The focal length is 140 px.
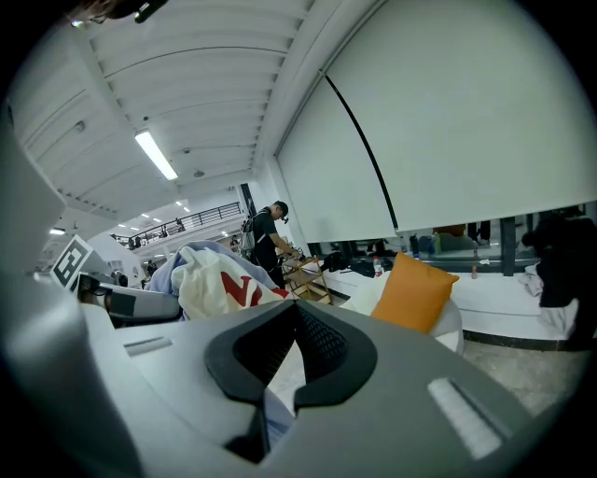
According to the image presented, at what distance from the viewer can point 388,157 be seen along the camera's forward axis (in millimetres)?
884

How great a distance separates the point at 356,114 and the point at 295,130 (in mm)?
1073

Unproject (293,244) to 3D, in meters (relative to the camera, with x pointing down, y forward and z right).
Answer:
(0.133, 2.688, -0.092)

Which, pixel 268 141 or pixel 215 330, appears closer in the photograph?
pixel 215 330

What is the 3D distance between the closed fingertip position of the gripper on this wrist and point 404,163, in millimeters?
1182

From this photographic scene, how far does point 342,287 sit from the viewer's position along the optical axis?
168.1 cm

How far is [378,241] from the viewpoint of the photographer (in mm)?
1798

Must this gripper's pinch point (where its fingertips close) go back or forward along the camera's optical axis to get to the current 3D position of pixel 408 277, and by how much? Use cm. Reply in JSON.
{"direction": "forward", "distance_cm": 55.3}

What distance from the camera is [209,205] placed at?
4.805 m

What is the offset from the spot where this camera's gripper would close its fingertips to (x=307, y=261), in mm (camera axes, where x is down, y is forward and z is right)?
(241, 1550, 116)

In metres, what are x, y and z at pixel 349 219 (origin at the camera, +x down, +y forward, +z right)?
(-0.191, 1.498, 0.564)

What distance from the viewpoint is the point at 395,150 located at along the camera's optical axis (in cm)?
81.8

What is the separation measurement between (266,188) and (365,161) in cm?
234.5

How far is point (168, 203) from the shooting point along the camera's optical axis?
262.6 centimetres

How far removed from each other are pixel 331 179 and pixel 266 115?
1.472m

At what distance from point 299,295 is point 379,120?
2.409 m

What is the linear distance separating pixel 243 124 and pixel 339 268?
2.588 metres

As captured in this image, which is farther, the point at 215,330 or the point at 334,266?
the point at 334,266

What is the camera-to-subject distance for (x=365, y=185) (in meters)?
1.168

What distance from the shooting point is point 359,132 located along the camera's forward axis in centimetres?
99.2

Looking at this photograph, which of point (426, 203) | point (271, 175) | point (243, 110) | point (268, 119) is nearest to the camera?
point (426, 203)

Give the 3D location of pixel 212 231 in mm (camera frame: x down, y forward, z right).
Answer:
(-244, 5122, -3425)

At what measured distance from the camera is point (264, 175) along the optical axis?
2813mm

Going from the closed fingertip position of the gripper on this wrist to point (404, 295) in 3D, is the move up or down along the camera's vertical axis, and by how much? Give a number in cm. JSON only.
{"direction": "down", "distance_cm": 27.3}

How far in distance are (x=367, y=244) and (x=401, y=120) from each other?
5.171 ft

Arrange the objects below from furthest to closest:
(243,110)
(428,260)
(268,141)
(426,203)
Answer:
1. (268,141)
2. (243,110)
3. (428,260)
4. (426,203)

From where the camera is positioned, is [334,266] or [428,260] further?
[334,266]
